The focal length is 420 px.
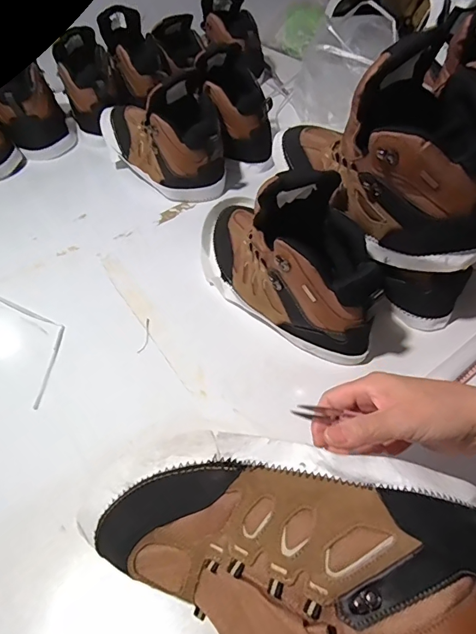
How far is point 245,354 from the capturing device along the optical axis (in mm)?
473

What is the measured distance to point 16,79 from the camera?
0.73 metres

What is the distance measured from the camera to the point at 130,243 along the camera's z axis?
24.67 inches

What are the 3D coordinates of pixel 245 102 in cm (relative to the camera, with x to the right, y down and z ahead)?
(1.2, -34.8, 67.6)

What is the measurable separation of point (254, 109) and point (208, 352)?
43.3cm

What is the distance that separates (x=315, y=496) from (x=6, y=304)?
46.8 centimetres

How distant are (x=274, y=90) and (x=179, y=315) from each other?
72.3 centimetres

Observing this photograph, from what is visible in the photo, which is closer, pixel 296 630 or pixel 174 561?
pixel 296 630

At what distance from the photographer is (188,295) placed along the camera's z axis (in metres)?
0.54

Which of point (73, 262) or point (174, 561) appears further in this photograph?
point (73, 262)

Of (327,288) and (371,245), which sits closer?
(327,288)

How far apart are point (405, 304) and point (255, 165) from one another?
0.40 m

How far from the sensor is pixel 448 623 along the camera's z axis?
0.785ft

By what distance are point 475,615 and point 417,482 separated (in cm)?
7.6

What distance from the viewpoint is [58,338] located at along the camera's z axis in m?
0.51

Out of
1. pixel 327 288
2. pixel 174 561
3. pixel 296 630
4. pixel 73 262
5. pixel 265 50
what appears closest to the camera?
pixel 296 630

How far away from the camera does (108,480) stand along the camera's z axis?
32.5cm

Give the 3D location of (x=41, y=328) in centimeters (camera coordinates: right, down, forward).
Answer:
(-24.5, 1.5, 52.0)

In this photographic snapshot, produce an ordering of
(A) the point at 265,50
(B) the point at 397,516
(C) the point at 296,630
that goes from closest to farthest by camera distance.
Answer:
(C) the point at 296,630 → (B) the point at 397,516 → (A) the point at 265,50

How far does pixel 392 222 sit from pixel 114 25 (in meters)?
0.76

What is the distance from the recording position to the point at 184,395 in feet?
1.47

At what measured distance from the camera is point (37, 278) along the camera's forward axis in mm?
585

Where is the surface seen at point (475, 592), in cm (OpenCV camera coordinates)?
(14.3, 16.6, 25.1)
